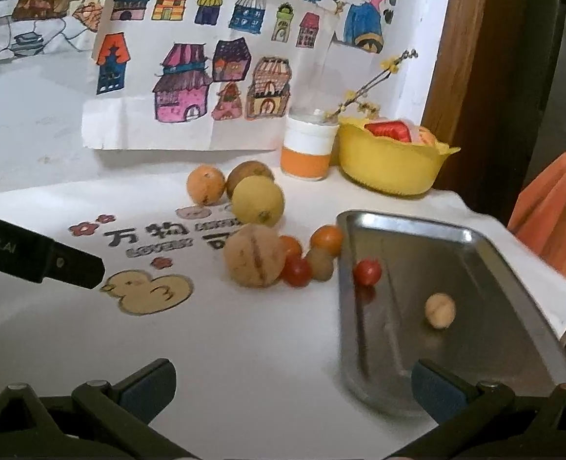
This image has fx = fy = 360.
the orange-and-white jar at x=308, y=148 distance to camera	54.8 centimetres
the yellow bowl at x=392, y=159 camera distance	52.6 centimetres
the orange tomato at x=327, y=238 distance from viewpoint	34.3 centimetres
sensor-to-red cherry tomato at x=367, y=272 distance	31.6 centimetres
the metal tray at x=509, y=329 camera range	28.1 centimetres
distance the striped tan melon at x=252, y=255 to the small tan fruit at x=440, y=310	15.7 centimetres
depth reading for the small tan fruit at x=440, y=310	27.0 centimetres
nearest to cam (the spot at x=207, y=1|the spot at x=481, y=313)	the spot at x=481, y=313
